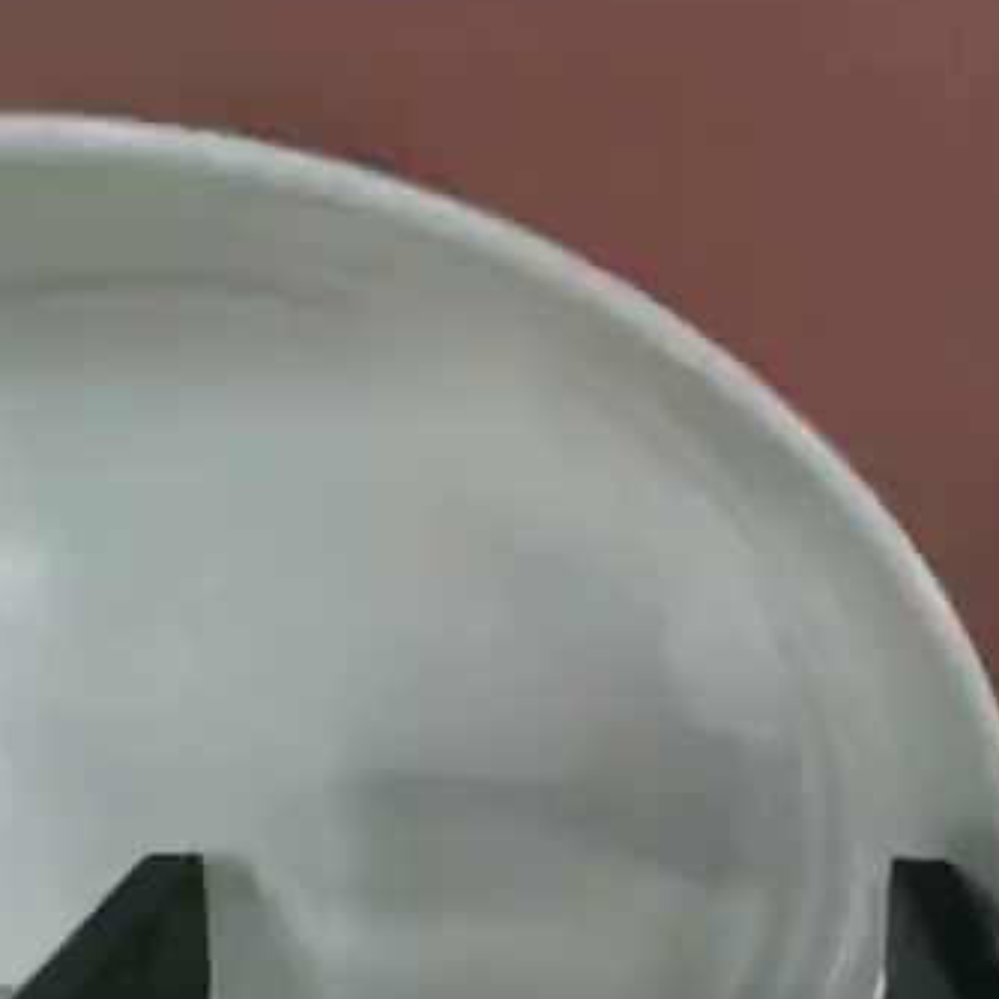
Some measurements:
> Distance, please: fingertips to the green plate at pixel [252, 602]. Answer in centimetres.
5.5 cm away.
